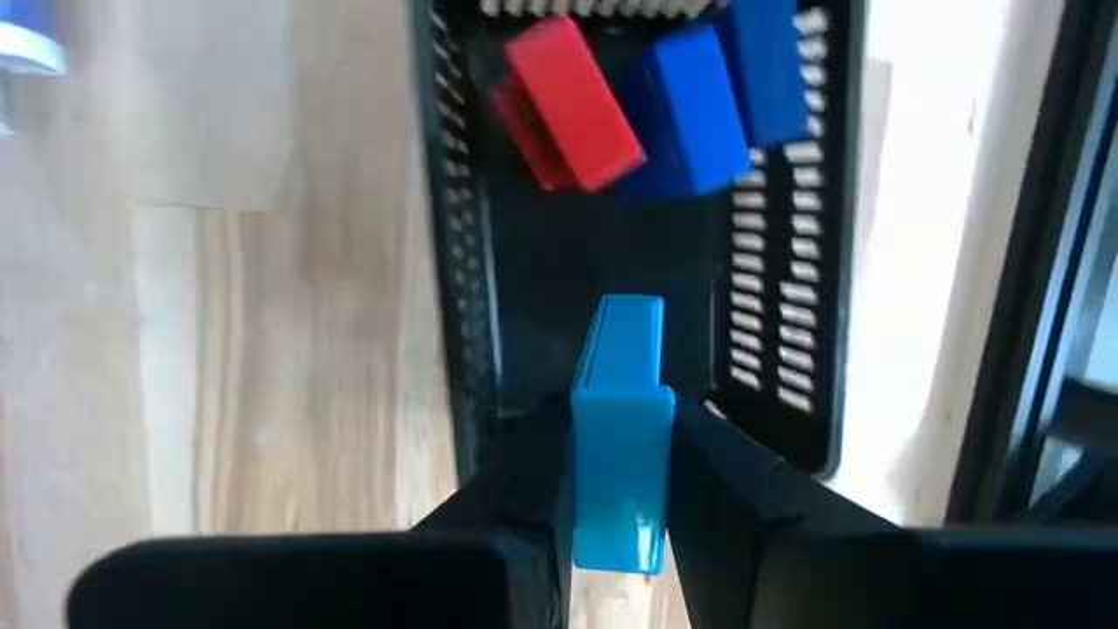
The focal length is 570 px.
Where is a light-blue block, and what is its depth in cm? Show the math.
Position in the image: (622, 404)
Edges: (575, 435), (669, 435)
Apparent size = 669 − 575 = 94 px
Actual size ≈ 1.5 cm
Distance = focal length × actual size / apparent size = 570 × 1.5 / 94 = 9.1 cm
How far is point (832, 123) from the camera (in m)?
0.149
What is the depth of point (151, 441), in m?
0.176
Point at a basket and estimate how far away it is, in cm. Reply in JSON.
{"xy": [739, 252], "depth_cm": 19.0}
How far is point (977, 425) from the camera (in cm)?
24.6
